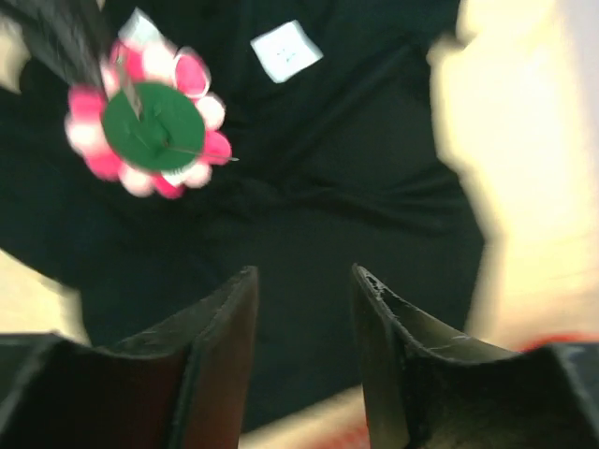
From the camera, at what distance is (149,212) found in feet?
1.101

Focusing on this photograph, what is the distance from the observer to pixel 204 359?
75 mm

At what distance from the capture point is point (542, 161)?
46.8 cm

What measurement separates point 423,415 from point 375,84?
0.379 metres

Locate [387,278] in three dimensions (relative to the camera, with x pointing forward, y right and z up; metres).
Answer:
(0.423, 0.092, -0.055)

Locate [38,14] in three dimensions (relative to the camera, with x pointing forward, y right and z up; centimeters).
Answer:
(13.3, -9.8, 7.9)

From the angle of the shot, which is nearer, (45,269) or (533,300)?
(45,269)

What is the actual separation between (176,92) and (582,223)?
21.80 inches

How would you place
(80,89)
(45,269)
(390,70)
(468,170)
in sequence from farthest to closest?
(468,170), (390,70), (45,269), (80,89)

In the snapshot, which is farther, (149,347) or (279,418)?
(279,418)

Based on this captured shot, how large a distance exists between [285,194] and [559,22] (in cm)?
40.6

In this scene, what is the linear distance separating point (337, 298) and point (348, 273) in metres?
0.031

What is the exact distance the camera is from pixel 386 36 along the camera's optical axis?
1.273ft

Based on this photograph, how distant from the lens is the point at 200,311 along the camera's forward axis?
9.5 cm

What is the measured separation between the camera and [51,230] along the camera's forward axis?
0.326 meters

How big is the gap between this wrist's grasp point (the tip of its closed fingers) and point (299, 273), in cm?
24.6

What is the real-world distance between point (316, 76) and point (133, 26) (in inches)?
6.84

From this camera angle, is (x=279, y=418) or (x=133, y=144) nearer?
(x=133, y=144)

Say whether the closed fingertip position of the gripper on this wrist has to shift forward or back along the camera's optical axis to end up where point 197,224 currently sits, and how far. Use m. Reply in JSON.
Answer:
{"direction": "forward", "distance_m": 0.195}

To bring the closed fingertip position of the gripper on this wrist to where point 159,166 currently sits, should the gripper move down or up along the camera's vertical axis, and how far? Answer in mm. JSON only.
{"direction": "up", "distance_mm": 46}

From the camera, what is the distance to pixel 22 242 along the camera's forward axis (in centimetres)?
32.3

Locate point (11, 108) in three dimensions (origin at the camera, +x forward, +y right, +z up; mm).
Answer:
(303, -246, 102)

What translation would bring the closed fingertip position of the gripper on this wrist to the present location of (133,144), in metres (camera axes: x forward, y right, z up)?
(0.007, -0.073, 0.055)

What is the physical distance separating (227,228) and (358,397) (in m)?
0.254

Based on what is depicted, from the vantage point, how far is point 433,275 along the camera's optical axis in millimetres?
437

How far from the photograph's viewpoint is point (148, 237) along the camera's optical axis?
34.2cm

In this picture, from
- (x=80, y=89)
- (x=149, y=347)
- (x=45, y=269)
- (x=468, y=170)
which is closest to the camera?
(x=149, y=347)
